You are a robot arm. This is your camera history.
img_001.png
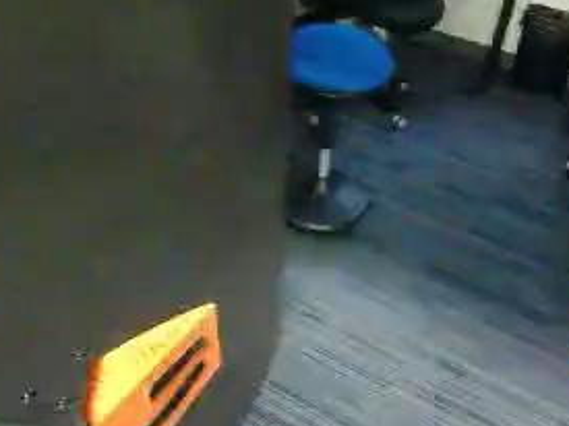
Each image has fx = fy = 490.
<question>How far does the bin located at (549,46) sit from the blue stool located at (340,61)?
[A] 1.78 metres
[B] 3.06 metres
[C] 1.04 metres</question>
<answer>A</answer>
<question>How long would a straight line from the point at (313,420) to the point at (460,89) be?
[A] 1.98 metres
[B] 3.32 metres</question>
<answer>A</answer>
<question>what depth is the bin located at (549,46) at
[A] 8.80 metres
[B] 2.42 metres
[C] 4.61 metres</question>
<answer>B</answer>
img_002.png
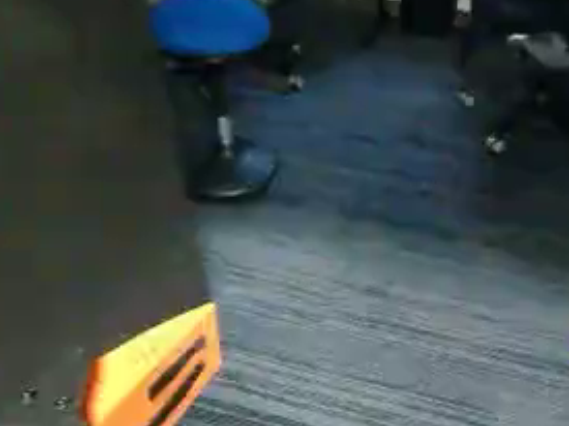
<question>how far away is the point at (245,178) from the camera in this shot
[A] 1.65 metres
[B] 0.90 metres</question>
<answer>A</answer>
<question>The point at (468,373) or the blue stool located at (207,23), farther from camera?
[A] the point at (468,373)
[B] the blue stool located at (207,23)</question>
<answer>B</answer>
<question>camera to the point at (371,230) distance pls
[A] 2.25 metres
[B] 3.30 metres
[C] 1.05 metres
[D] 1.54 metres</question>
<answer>D</answer>
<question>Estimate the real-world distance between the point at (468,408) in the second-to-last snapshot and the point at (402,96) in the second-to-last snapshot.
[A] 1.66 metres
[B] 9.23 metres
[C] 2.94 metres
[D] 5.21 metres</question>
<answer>A</answer>
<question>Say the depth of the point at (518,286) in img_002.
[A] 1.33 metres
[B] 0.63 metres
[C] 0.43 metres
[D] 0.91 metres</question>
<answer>A</answer>
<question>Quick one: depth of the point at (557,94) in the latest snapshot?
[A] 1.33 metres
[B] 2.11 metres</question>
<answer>B</answer>
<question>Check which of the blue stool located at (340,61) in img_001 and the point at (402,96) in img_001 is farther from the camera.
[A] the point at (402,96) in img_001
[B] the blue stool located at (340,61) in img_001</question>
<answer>A</answer>
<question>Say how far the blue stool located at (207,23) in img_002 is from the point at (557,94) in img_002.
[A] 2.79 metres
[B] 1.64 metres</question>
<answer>B</answer>
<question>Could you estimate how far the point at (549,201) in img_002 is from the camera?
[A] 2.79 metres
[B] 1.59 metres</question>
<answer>B</answer>
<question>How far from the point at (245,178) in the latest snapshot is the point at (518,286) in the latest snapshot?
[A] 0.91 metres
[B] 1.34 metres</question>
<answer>A</answer>
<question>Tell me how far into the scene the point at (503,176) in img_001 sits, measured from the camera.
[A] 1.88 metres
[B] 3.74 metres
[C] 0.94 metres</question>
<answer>A</answer>
